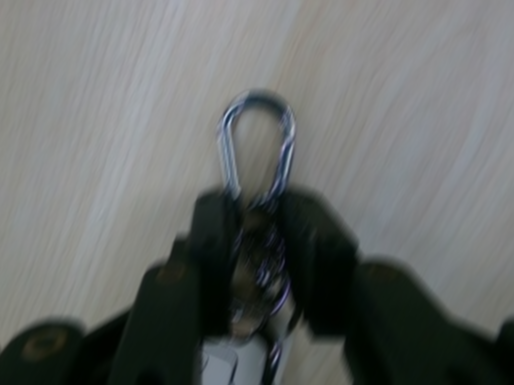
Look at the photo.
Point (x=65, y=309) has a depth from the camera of 11.5 centimetres.
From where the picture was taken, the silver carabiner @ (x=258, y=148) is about 10.4 centimetres away.
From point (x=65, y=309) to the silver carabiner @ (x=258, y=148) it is 8.6 centimetres.
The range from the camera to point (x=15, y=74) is 9.6 centimetres.
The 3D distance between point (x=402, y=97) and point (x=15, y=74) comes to 11.3 centimetres.
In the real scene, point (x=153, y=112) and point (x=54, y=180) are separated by 3.8 centimetres, point to point.
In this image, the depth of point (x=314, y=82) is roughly 10.2 centimetres.
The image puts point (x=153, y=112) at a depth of 10.1 centimetres.
